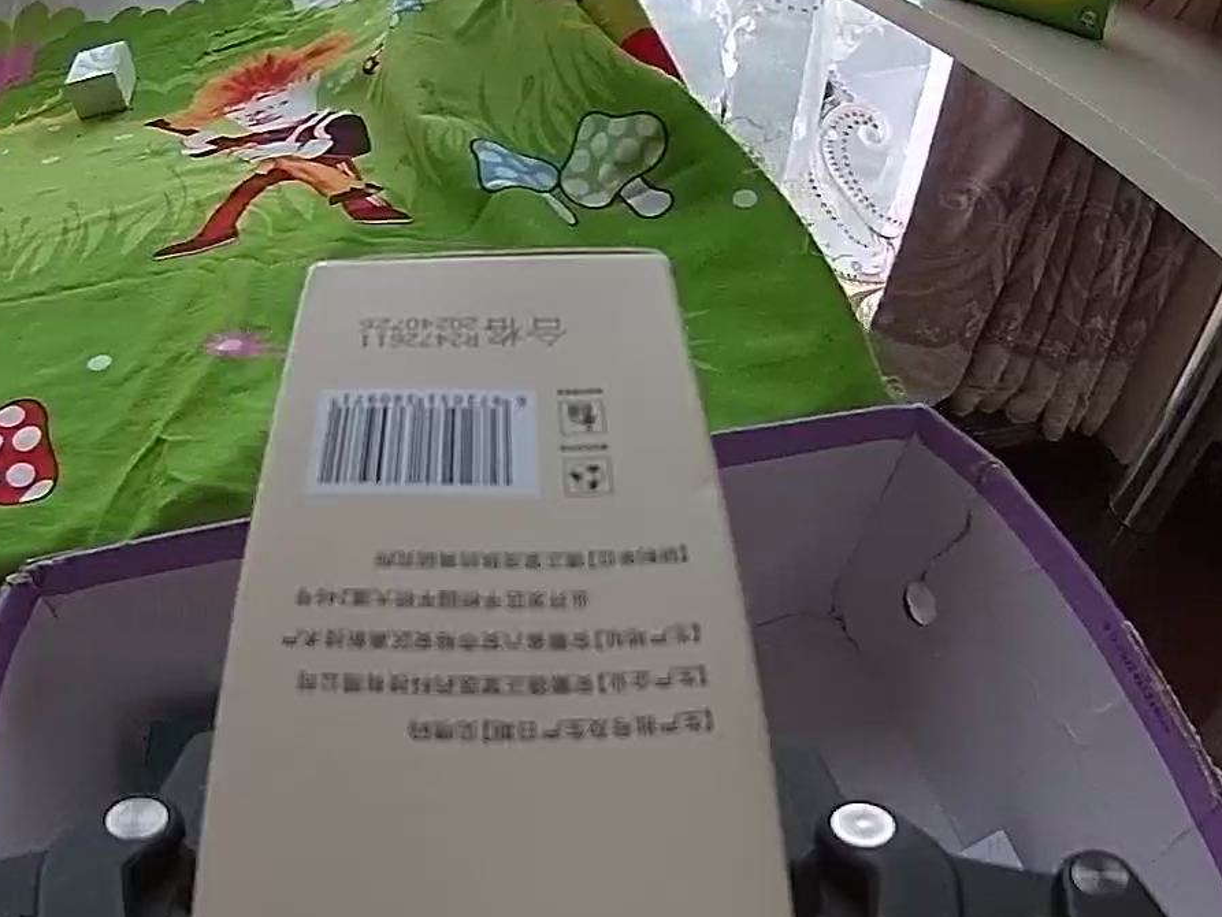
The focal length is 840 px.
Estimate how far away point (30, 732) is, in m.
0.204
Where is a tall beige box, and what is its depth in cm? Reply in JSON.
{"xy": [494, 820], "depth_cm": 6.6}
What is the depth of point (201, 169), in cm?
43.1
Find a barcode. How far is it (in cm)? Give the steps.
Pixel: (372, 437)
Opposite edges: (317, 440), (536, 443)
Apparent size = sqrt((536 - 317)**2 + (443 - 440)**2) = 219 px
Real size ~ 2.4 cm
Distance = focal length * real size / apparent size = 840 * 2.4 / 219 = 9.2 cm
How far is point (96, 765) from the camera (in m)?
0.242
